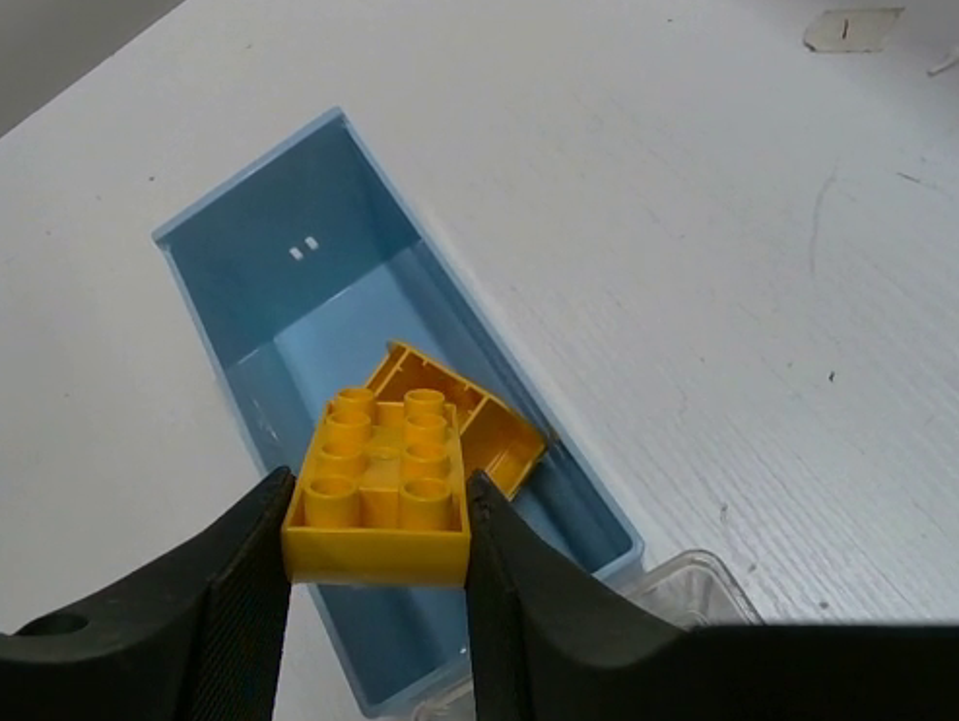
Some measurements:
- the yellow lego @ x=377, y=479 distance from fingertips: 1 centimeter.
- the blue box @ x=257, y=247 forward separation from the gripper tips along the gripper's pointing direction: 13 centimeters.
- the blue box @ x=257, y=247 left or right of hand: Left.
